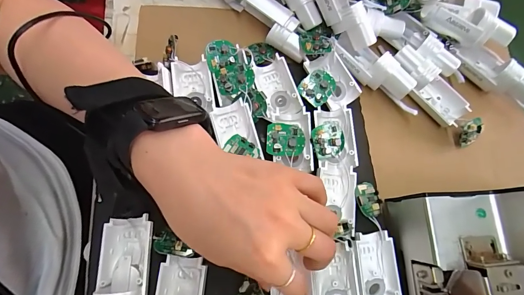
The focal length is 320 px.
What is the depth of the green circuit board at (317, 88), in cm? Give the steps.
Opposite edges: (329, 72), (306, 100)
Physical span ≈ 3.4 cm
Span in pixels = √((329 - 306)² + (100 - 72)²) = 36 px
Distance from the camera = focal length × physical span / span in pixels = 320 × 3.4 / 36 = 30.2 cm
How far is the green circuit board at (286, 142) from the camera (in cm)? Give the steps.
Opposite edges: (266, 140), (305, 140)
Physical span ≈ 3.4 cm
Span in pixels = 305 - 266 = 39 px
Distance from the camera = focal length × physical span / span in pixels = 320 × 3.4 / 39 = 27.9 cm
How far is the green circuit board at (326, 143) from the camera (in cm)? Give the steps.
Opposite edges: (328, 122), (328, 159)
Physical span ≈ 3.3 cm
Span in pixels = 159 - 122 = 37 px
Distance from the camera = focal length × physical span / span in pixels = 320 × 3.3 / 37 = 28.5 cm
